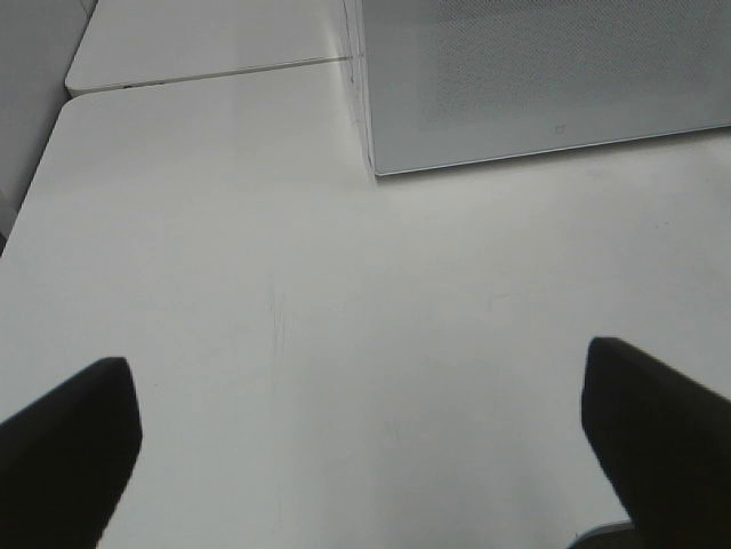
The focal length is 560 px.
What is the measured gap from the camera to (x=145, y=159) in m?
0.596

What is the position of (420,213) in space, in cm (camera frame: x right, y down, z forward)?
(5.2, -3.3, 51.3)

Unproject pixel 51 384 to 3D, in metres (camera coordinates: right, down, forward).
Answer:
(-0.233, 0.101, 0.426)

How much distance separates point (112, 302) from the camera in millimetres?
473

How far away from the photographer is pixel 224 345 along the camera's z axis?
0.437 metres

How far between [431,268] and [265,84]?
1.126 feet

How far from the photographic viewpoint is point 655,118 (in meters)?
0.519

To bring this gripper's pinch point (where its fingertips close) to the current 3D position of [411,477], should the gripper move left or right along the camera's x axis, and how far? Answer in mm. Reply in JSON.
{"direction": "right", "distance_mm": 31}

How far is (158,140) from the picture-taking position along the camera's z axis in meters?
0.617

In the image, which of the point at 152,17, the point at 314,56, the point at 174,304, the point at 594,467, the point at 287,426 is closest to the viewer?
the point at 594,467

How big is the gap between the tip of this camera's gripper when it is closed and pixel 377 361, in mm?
300

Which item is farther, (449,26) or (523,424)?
(449,26)

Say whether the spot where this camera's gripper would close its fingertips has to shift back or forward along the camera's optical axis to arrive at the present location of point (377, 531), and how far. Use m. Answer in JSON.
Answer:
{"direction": "forward", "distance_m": 0.221}

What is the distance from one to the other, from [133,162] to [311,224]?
221 mm

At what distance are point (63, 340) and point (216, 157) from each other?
233 millimetres

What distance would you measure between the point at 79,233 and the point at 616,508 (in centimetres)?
48.8

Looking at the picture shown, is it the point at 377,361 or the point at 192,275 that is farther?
the point at 192,275

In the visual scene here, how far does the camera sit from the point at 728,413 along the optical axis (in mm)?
88

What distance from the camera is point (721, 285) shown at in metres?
0.436

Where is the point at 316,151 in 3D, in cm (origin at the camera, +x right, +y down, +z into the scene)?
(-4.8, -10.2, 58.3)

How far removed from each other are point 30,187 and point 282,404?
38.0 cm

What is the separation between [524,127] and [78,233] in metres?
0.422

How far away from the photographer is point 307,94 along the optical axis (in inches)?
25.74

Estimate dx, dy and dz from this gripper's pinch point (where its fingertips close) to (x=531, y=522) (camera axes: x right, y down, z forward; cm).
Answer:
(10.0, 13.0, 21.8)

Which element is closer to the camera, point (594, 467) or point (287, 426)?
point (594, 467)

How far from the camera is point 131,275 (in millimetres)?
492

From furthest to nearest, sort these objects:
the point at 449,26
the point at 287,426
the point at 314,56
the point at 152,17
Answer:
the point at 152,17, the point at 314,56, the point at 449,26, the point at 287,426
